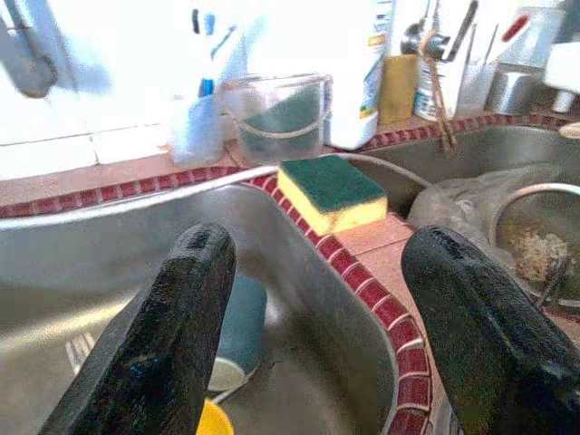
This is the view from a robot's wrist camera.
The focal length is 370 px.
Tell me the distance from the viewpoint to the surface at (461, 111). Measure in centimetres. Number only.
56.9
Q: distance between the surface at (558, 198) and the surface at (301, 387) (centimetres)? Number only.
43.4
What's the distance from my viewpoint to the surface at (384, 249) (centimetres)? Number only.
29.5
